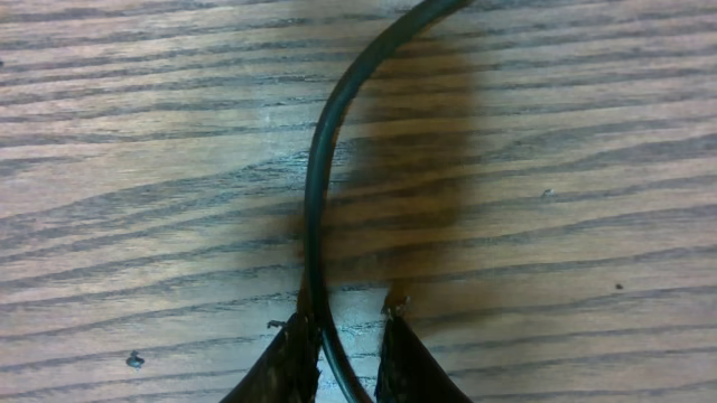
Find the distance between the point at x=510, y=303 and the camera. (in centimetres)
Its depth is about 9.3 centimetres.
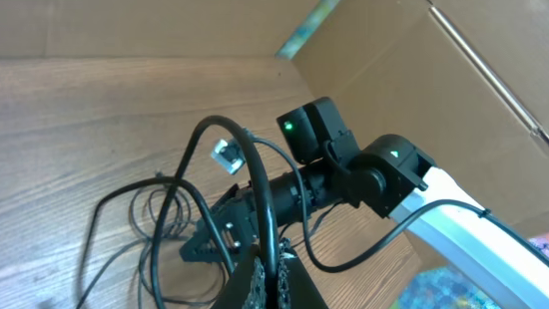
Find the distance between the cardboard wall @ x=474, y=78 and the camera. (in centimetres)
Its depth is about 79.5 centimetres.
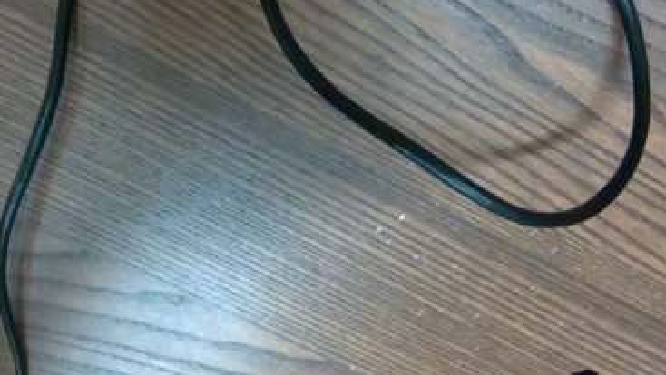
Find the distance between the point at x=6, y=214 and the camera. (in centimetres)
Its depth is about 23.2 centimetres.
